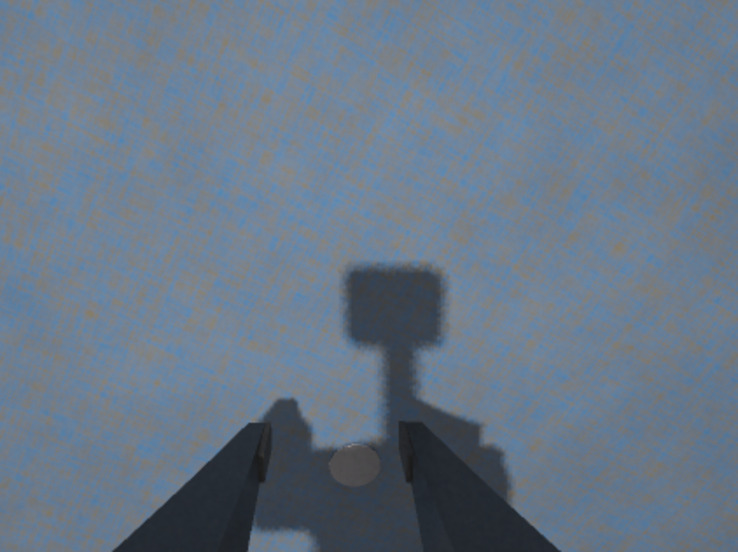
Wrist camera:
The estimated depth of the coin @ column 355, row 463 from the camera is 0.230 meters.
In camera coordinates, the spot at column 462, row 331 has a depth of 0.214 meters.
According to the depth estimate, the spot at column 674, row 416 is 0.242 meters from the camera.
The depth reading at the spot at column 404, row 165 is 0.185 meters.
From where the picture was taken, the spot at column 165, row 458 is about 0.221 meters away.
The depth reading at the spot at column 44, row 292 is 0.187 meters.
